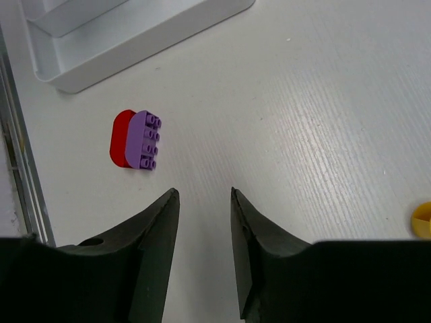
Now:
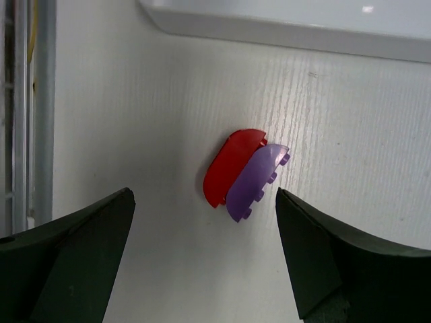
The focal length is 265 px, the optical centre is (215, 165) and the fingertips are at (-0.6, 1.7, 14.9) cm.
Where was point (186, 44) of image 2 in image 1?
[88, 92]
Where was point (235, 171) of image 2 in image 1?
[124, 138]
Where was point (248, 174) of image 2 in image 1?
[132, 137]
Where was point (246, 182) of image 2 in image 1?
[133, 143]
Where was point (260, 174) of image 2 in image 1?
[139, 133]
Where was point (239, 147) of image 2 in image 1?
[121, 123]
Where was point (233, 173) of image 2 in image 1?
[123, 140]
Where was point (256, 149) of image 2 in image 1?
[130, 119]
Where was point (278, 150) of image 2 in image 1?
[144, 113]
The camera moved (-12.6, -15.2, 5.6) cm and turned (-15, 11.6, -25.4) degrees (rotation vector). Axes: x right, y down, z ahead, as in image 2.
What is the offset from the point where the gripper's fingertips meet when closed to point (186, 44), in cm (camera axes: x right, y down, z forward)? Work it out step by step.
In image 1: (88, 92)
Lens distortion: small
Corrected for the turn = (88, 92) rotated by (15, -11.6, 25.4) degrees = (65, -83)
Disparity in y = -83 − 44 = -127 px
Pixels from centre = -83 − 165 = -248 px
Depth = (focal length × move down − pixels from centre × move ahead) / disparity = (265 × (-15.2) − (-248) × 5.6) / (-127) = (-4028 − (-1388.8)) / (-127) = -2639.2 / (-127) = 20.8 cm
Right of the camera = (x − centre x) × depth / focal length = (186 − 215) × 20.8 / 265 = -2.3 cm
Down from the camera = (y − centre y) × depth / focal length = (44 − 165) × 20.8 / 265 = -9.5 cm
Offset = (right, down, depth) − fingertips = (-2.3, -9.5, 20.8) − (-0.6, 1.7, 14.9) = (-1.7, -11.2, 5.9) cm
Is that point where the fingertips would close? no
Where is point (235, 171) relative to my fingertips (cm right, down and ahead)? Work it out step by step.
In image 1: (124, 138)
Lens distortion: small
Corrected for the turn = (124, 138) rotated by (15, -11.6, 25.4) degrees = (91, 2)
Disparity in y = 2 − 171 = -169 px
Pixels from centre = 2 − 165 = -163 px
Depth = (focal length × move down − pixels from centre × move ahead) / disparity = (265 × (-15.2) − (-163) × 5.6) / (-169) = (-4028 − (-912.8)) / (-169) = -3115.2 / (-169) = 18.4 cm
Right of the camera = (x − centre x) × depth / focal length = (235 − 215) × 18.4 / 265 = 1.4 cm
Down from the camera = (y − centre y) × depth / focal length = (171 − 165) × 18.4 / 265 = 0.4 cm
Offset = (right, down, depth) − fingertips = (1.4, 0.4, 18.4) − (-0.6, 1.7, 14.9) = (2.0, -1.3, 3.5) cm
Is that point where the fingertips would close? no
